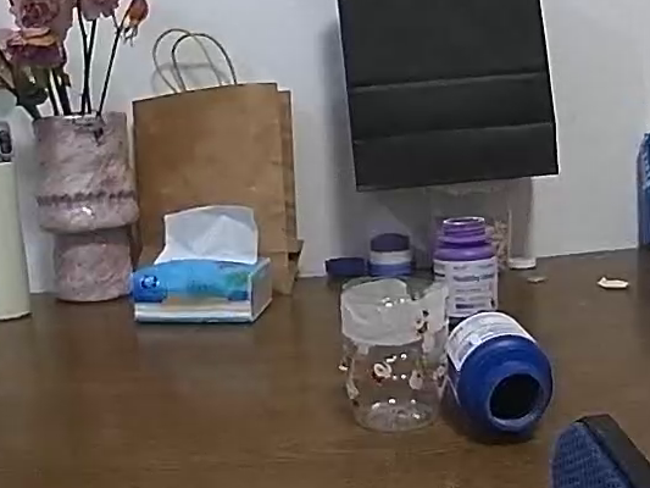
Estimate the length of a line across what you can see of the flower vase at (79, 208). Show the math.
Real size ≈ 12.4 cm
Edges: (38, 211), (136, 204)
Size in the image = √((136 − 38)² + (211 − 204)²) = 98 px
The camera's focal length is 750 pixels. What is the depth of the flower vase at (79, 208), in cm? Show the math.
Depth = focal length × real size ÷ size in the image = 750 × 12.4 ÷ 98 = 94.9 cm
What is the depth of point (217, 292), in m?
0.781
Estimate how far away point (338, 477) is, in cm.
40.7
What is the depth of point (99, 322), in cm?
82.6
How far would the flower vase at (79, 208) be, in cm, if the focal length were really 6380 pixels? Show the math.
Depth = focal length × real size ÷ size in the image = 6380 × 12.4 ÷ 98 = 807.3 cm
